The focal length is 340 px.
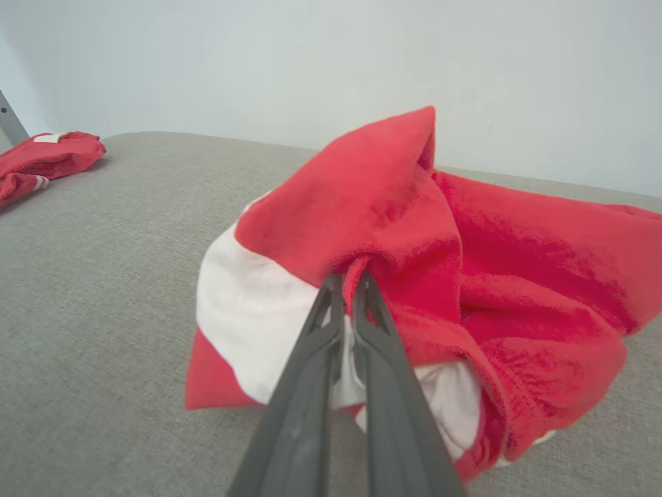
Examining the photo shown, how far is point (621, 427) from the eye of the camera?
0.124 meters

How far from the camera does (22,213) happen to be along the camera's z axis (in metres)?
0.353

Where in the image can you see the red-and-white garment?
(526, 228)

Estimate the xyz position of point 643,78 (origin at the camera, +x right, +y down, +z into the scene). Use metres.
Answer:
(0.356, -0.197, 0.353)

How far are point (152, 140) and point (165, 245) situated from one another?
0.967 ft

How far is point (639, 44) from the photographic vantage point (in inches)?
13.40

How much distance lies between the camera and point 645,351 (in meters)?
0.147

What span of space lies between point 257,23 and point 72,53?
51.8cm

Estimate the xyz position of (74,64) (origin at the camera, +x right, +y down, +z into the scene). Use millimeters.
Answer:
(-575, -413, 815)

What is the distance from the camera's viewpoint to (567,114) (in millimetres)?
409

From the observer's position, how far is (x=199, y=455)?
0.482ft

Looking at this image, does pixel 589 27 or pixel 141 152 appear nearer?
pixel 589 27

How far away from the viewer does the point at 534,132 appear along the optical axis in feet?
1.435

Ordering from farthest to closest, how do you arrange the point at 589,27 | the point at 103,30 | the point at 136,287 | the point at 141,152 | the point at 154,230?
the point at 103,30 → the point at 141,152 → the point at 589,27 → the point at 154,230 → the point at 136,287

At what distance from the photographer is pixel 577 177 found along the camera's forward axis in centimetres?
43.7

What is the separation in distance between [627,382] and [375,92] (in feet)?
1.602

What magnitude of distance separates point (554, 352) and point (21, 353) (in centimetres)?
28.8

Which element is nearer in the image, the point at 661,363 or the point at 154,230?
the point at 661,363
